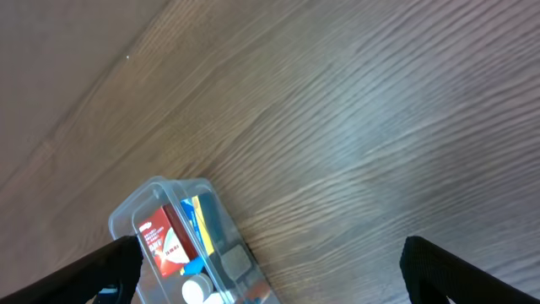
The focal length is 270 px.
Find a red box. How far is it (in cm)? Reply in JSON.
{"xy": [162, 230], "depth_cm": 38.9}
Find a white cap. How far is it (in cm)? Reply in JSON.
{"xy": [197, 288], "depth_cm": 31.7}
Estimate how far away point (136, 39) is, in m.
0.490
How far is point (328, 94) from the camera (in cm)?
34.9
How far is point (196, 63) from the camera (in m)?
0.437
